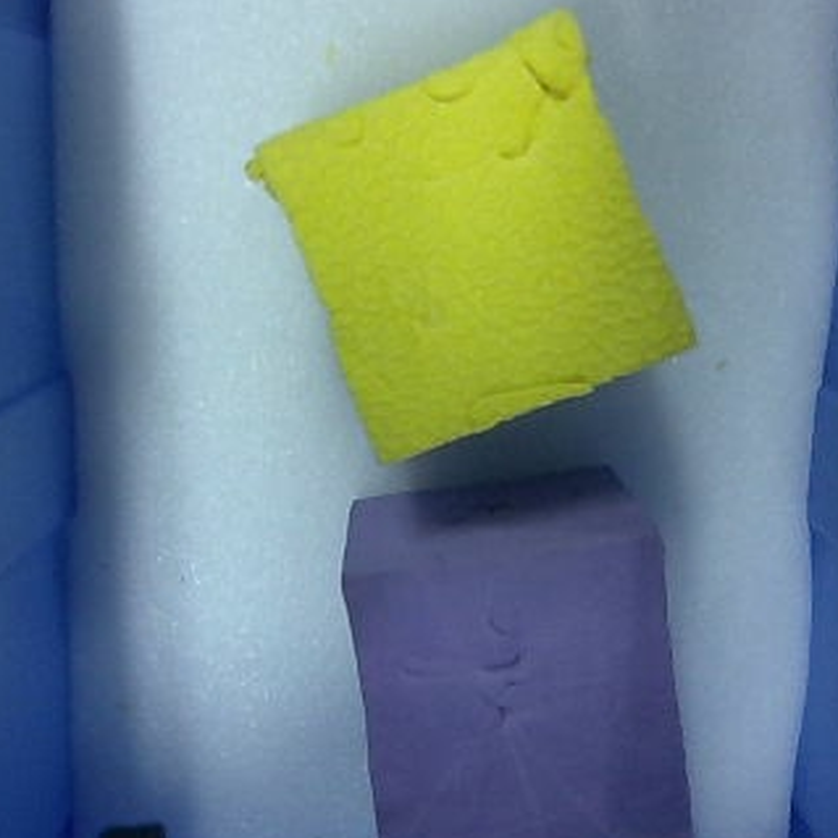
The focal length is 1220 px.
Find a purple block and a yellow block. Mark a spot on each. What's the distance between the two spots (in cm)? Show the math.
Purple block: pixel (510, 597), depth: about 22.3 cm
Yellow block: pixel (479, 248), depth: about 20.7 cm
Offset in the image plane: about 6.2 cm
Depth offset = 22.3 - 20.7 = 1.6 cm
Straight-line distance = sqrt(offset in the image plane^2 + depth offset^2) = sqrt(6.2^2 + 1.6^2) = 6.4 cm
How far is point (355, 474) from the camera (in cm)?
27.2
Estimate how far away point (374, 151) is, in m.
0.204
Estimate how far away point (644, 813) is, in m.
0.230
